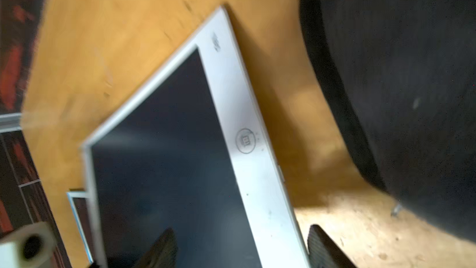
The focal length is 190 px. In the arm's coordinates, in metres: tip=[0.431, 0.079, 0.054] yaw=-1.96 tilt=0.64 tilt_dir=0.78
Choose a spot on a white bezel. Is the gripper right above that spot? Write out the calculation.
White bezel: pixel (256, 180)
Where the gripper would land: (257, 211)
Gap right in the image ≈ -0.003 m
Gap up in the image ≈ 0.017 m
Image right, in the arm's axes = (cos(yaw), sin(yaw)) = (cos(-1.96), sin(-1.96)) = (-0.379, -0.925)
Image up, in the arm's axes = (-sin(yaw), cos(yaw)) = (0.925, -0.379)
Move = gap right × image right + gap up × image up = -0.003 × (-0.379, -0.925) + 0.017 × (0.925, -0.379) = (0.017, -0.004) m
New position = tip + move = (0.431, 0.079) + (0.017, -0.004) = (0.448, 0.075) m
Distance to move = √(0.017² + (-0.004)²) = 0.017 m
Lined up (within 0.02 m)? 0.017 < 0.02, so yes
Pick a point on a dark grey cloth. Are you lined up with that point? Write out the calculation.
Dark grey cloth: pixel (421, 89)
Where the gripper would land: (257, 211)
Gap right in the image ≈ 0.061 m
Gap up in the image ≈ 0.067 m
Image right, in the arm's axes = (cos(yaw), sin(yaw)) = (cos(-1.96), sin(-1.96)) = (-0.379, -0.925)
Image up, in the arm's axes = (-sin(yaw), cos(yaw)) = (0.925, -0.379)
Move = gap right × image right + gap up × image up = 0.061 × (-0.379, -0.925) + 0.067 × (0.925, -0.379) = (0.039, -0.082) m
New position = tip + move = (0.431, 0.079) + (0.039, -0.082) = (0.470, -0.003) m
Distance to move = √(0.039² + (-0.082)²) = 0.091 m
Lined up (within 0.02 m)? 0.091 ≥ 0.02, so no
